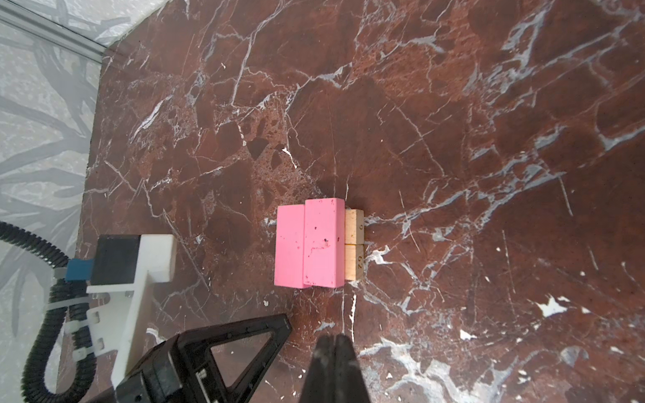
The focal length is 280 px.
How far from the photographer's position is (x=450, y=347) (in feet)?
0.61

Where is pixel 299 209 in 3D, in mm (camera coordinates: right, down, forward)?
(-18, 6, 228)

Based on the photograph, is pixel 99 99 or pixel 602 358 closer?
pixel 602 358

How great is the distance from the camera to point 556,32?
0.17 meters

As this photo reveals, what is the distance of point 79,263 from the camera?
196 mm

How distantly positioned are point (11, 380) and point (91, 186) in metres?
0.35

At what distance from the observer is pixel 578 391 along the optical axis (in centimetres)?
15.0

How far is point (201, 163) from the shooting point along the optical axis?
14.00 inches

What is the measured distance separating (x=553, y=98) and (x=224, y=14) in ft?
1.23

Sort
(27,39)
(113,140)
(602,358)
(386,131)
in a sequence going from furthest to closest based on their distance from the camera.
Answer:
(27,39), (113,140), (386,131), (602,358)

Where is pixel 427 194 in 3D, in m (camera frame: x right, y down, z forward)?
(0.076, -0.005, 0.202)

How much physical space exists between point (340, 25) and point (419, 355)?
265 mm

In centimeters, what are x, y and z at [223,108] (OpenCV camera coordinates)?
(-12.0, -10.7, 34.4)

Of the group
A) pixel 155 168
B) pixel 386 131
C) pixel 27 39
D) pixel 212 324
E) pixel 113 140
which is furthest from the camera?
pixel 27 39

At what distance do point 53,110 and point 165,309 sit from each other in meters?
0.51

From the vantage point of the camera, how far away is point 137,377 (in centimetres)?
16.0

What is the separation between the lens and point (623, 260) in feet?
0.47

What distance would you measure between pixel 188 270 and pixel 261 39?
26.7 centimetres

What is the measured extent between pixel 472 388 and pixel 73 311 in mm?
255

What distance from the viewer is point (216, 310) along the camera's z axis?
313mm

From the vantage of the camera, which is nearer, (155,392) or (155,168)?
(155,392)

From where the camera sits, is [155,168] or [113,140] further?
[113,140]

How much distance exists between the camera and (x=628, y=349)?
0.464 ft
